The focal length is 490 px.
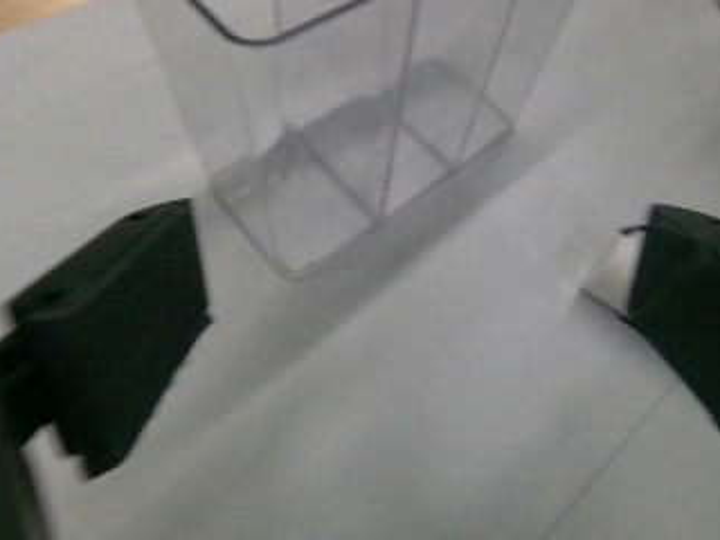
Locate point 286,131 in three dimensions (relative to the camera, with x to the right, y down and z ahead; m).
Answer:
(-0.018, -0.035, 0.125)

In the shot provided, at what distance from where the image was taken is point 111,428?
0.232 ft

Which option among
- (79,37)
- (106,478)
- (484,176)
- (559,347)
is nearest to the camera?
(106,478)

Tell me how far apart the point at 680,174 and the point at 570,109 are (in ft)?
0.186

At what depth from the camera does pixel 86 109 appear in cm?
21.1

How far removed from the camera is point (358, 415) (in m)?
0.158

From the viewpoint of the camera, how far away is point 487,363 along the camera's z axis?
167mm

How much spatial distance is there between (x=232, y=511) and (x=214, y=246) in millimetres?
91

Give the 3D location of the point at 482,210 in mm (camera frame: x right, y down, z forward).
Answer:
(50, -24, 196)

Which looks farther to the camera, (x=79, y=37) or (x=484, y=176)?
(x=79, y=37)

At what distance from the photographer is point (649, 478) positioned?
15.2 cm

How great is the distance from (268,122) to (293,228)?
0.048 m

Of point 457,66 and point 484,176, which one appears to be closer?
point 457,66

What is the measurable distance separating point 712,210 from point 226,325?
204 millimetres

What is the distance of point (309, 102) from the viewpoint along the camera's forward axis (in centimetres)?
12.1

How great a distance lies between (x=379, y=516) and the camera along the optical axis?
145mm

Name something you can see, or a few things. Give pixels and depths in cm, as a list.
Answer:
- white sheet [437, 428]: 15.7 cm

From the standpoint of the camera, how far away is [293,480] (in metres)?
0.149
